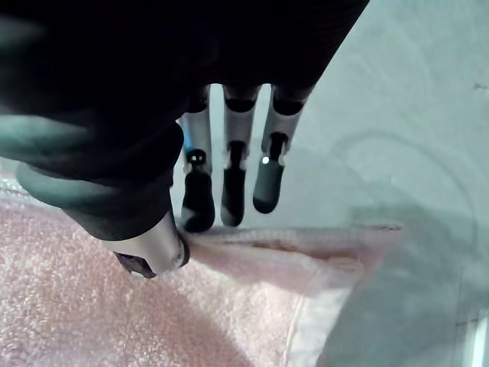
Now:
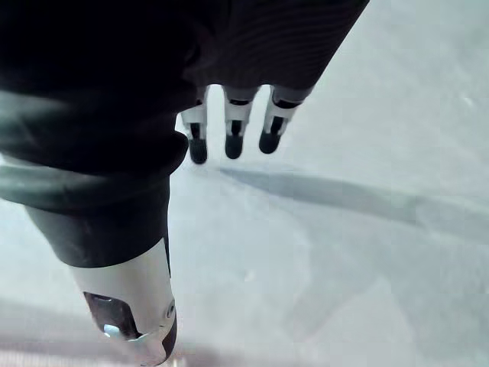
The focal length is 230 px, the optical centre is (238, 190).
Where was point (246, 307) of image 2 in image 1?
hidden
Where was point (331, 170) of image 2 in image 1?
hidden
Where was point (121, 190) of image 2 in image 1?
on the gripper
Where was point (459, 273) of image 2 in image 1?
[375, 184]
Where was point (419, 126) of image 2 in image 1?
[374, 33]
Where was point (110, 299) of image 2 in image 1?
on the gripper
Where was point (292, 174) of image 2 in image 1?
hidden
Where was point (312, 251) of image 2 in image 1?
hidden
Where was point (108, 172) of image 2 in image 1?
on the gripper
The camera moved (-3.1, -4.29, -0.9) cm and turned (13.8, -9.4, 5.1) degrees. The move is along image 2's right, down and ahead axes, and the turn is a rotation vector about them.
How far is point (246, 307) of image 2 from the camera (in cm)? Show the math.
Match in image 1: hidden, so can't triangulate
Depth ≈ 17.2 cm
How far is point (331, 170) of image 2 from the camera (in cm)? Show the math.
Match in image 1: hidden, so can't triangulate
Depth ≈ 21.2 cm
